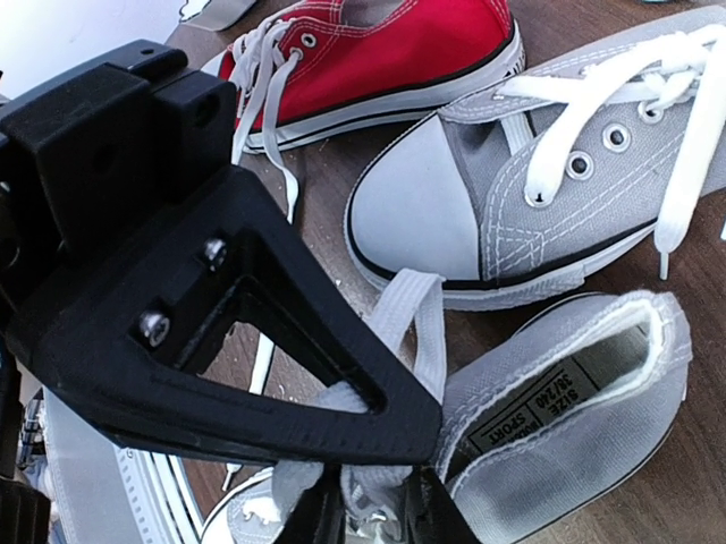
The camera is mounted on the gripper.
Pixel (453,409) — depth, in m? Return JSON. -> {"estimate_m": 0.093}
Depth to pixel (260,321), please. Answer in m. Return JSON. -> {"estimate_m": 0.102}
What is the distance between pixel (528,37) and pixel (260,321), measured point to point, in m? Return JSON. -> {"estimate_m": 0.187}
